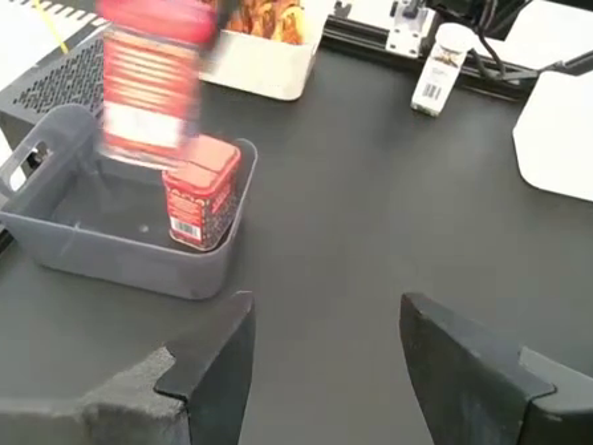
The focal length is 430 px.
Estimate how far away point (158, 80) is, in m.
0.22
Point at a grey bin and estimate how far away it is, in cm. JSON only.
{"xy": [85, 218], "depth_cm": 42.1}
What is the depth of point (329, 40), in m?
0.67
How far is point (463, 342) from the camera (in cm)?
7.6
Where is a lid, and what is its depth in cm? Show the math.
Position in the image: (457, 37)
Edges: (438, 31), (472, 43)
Apparent span = √((472 - 438)² + (43 - 31)²) = 36 px
Actual span ≈ 4.4 cm
Depth = focal length · actual span / apparent span = 430 · 4.4 / 36 = 52.6 cm
